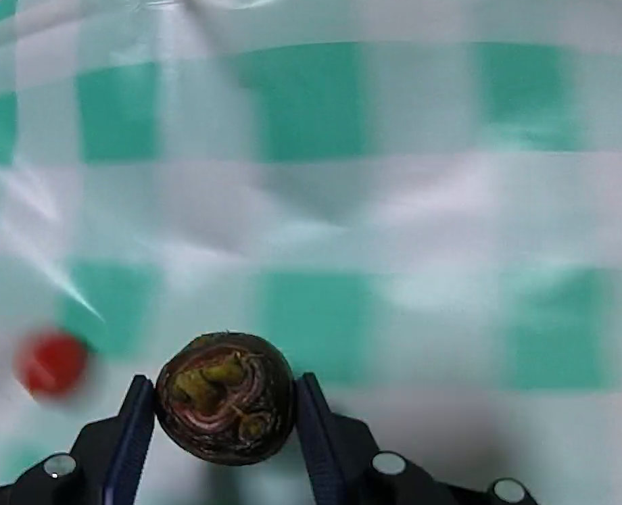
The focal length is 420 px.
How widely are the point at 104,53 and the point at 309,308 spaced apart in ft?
0.58

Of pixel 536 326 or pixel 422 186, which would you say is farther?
pixel 422 186

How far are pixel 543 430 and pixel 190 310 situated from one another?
16.9cm

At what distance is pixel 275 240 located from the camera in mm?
203

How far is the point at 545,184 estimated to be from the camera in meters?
0.17

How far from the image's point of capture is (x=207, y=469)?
0.474ft

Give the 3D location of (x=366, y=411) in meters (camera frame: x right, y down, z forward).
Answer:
(0.023, 0.061, 0.154)

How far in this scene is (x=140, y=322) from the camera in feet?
0.64

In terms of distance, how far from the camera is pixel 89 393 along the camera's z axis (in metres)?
0.17

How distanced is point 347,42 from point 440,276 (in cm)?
11.3

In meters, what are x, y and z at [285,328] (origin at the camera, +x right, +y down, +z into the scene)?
(-0.011, 0.034, 0.182)

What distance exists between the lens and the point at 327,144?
19.5cm

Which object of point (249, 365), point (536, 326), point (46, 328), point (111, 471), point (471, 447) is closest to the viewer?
point (111, 471)

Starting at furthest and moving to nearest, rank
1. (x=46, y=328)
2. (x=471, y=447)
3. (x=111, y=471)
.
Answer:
1. (x=46, y=328)
2. (x=471, y=447)
3. (x=111, y=471)

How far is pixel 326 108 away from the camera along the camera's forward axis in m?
0.19

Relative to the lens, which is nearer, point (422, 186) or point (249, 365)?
point (249, 365)

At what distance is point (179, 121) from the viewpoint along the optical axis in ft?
0.65

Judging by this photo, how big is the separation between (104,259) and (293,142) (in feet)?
0.39

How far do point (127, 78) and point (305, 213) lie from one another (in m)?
0.12

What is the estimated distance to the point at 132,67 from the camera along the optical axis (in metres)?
0.19

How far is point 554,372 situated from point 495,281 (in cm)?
4.8

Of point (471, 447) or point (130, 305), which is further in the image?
point (130, 305)

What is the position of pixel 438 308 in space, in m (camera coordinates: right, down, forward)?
(0.056, 0.023, 0.175)
